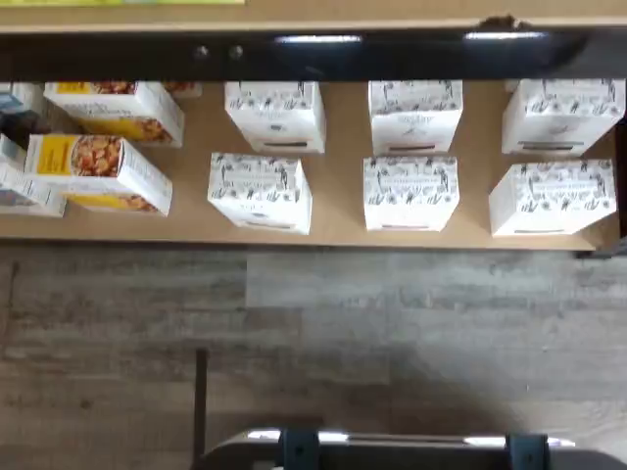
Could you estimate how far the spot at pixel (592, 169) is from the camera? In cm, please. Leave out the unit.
74.4
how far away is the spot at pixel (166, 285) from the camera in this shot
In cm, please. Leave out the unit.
104.3
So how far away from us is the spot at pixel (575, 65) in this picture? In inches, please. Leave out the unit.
13.3
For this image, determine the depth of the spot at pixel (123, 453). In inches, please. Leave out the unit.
39.2
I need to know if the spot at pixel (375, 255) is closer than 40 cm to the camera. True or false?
false
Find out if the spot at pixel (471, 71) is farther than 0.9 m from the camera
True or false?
false
